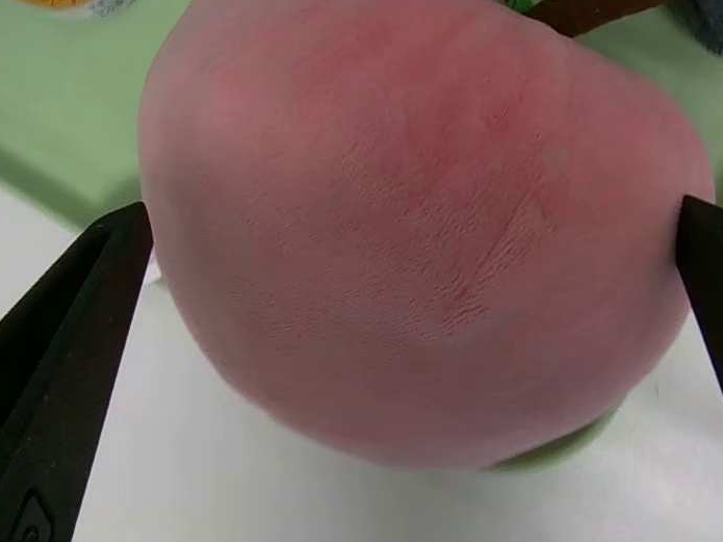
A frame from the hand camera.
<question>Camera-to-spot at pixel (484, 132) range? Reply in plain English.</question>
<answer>The camera is 121 mm from the spot at pixel (484, 132).</answer>
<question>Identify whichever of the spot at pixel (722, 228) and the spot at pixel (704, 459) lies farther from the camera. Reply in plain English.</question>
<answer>The spot at pixel (704, 459) is the more distant one.</answer>
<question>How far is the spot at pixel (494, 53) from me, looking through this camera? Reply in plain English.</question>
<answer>About 122 mm.</answer>
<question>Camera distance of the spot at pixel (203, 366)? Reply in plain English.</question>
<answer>The depth is 212 mm.</answer>
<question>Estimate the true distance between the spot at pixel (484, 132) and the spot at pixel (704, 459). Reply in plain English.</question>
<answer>Around 123 mm, point to point.</answer>
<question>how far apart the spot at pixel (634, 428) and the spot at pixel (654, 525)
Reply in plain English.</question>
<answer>Looks like 28 mm.</answer>
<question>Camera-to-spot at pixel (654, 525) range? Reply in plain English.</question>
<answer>The camera is 190 mm from the spot at pixel (654, 525).</answer>
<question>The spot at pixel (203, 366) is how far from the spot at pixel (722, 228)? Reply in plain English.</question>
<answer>They're about 151 mm apart.</answer>
